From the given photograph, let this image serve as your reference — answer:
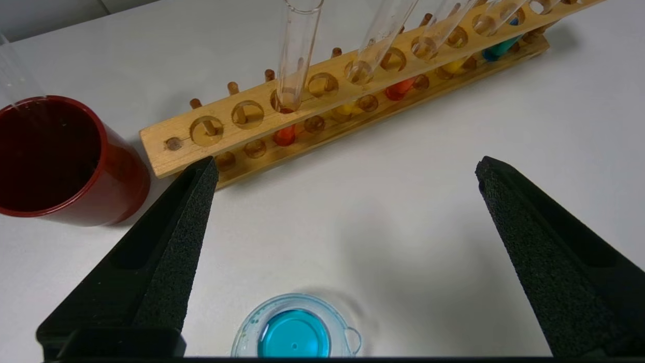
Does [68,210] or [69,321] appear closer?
[69,321]

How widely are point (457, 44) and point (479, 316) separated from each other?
238 millimetres

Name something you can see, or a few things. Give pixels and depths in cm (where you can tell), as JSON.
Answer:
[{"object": "clear tube", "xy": [8, 67]}, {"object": "dark red cup", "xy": [44, 159], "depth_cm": 25.5}, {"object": "blue tube", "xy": [503, 45]}, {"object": "container", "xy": [296, 336], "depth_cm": 28.0}]

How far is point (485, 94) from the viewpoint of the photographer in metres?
0.360

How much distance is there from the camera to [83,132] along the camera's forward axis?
0.258m

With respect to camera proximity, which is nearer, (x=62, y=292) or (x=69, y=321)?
(x=69, y=321)

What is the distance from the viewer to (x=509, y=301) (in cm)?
30.4

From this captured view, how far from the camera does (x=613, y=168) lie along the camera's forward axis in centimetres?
34.8

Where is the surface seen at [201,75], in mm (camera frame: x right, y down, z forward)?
(-120, -106, 331)

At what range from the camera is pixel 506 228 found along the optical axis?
104mm

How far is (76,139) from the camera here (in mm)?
264

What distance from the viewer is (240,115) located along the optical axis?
0.237 m

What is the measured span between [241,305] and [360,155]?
17.4 cm

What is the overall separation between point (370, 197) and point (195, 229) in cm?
23.1

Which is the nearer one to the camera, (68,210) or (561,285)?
(561,285)

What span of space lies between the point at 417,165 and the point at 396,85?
0.081m

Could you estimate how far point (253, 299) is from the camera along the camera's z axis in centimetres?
28.6

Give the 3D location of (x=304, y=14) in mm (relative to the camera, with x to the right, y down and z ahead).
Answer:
(-8, -73, 144)
